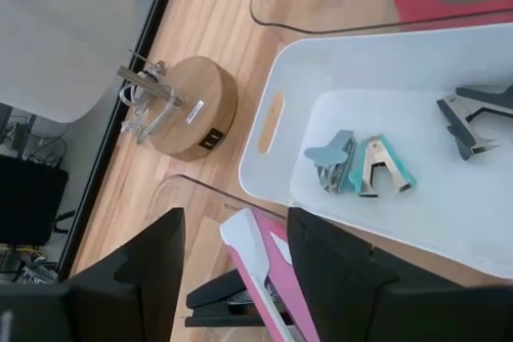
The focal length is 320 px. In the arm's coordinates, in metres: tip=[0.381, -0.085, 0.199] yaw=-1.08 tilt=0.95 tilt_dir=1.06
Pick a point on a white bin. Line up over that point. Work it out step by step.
White bin: pixel (277, 118)
Going straight down, the gripper lands at: (376, 272)
Error right in the picture ≈ -0.055 m
Error up in the picture ≈ 0.150 m
Picture right, in the arm's axes = (cos(yaw), sin(yaw)) = (cos(-1.08), sin(-1.08)) = (0.471, -0.882)
Picture up, in the arm's axes = (-sin(yaw), cos(yaw)) = (0.882, 0.471)
Move = error right × picture right + error up × picture up = -0.055 × (0.471, -0.882) + 0.150 × (0.882, 0.471) = (0.106, 0.119) m
Target = tip + move = (0.381, -0.085) + (0.106, 0.119) = (0.487, 0.034) m
Length of the move = √(0.106² + 0.119²) = 0.159 m
Already lined up (within 0.02 m)? 0.159 ≥ 0.02, so no
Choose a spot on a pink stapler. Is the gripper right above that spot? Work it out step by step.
Pink stapler: pixel (261, 269)
Going straight down, the gripper lands at: (376, 272)
Error right in the picture ≈ -0.078 m
Error up in the picture ≈ 0.003 m
Picture right, in the arm's axes = (cos(yaw), sin(yaw)) = (cos(-1.08), sin(-1.08)) = (0.471, -0.882)
Picture up, in the arm's axes = (-sin(yaw), cos(yaw)) = (0.882, 0.471)
Move = error right × picture right + error up × picture up = -0.078 × (0.471, -0.882) + 0.003 × (0.882, 0.471) = (-0.034, 0.070) m
Target = tip + move = (0.381, -0.085) + (-0.034, 0.070) = (0.347, -0.015) m
Length of the move = √((-0.034)² + 0.070²) = 0.078 m
Lined up (within 0.02 m)? 0.078 ≥ 0.02, so no
